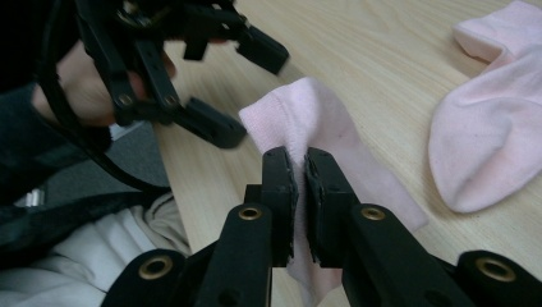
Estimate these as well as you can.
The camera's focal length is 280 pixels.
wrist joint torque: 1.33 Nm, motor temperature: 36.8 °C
**Question:** Is the spot at pixel (455, 233) or is the pink sock located at (307, 128) the farther one from the camera?
**Answer:** the spot at pixel (455, 233)

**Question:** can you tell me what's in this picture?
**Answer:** a black gripper is pinching a pink sock over a light wood table, with another pink sock on the right and a hand with a second black gripper at the upper left.

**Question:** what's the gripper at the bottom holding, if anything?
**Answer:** a pink sock

**Question:** Is the gap between the camera and the spot at pixel (495, 188) smaller than 10 inches? Answer yes or no.
**Answer:** yes

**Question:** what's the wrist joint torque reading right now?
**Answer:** the wrist joint torque is 1.33 Nm.

**Question:** Give the depth of the spot at pixel (473, 59) relative to the camera.
**Answer:** 8.3 inches

